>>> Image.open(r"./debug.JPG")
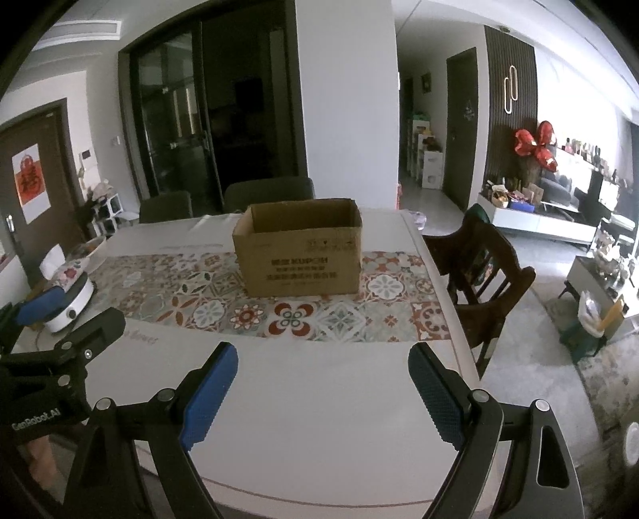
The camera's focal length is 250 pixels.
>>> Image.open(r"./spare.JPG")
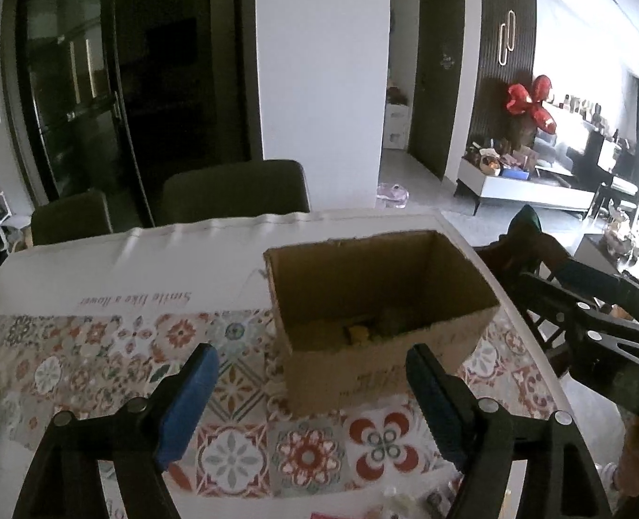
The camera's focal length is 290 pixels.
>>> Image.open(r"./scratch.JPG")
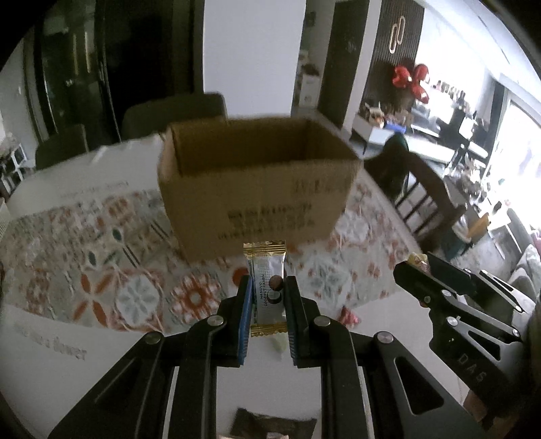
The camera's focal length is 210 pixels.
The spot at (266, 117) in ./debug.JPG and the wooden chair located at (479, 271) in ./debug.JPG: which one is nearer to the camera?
the wooden chair located at (479, 271) in ./debug.JPG

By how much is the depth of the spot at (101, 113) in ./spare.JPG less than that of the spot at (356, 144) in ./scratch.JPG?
1.13 meters

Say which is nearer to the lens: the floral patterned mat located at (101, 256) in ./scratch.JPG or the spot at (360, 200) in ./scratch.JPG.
the floral patterned mat located at (101, 256) in ./scratch.JPG

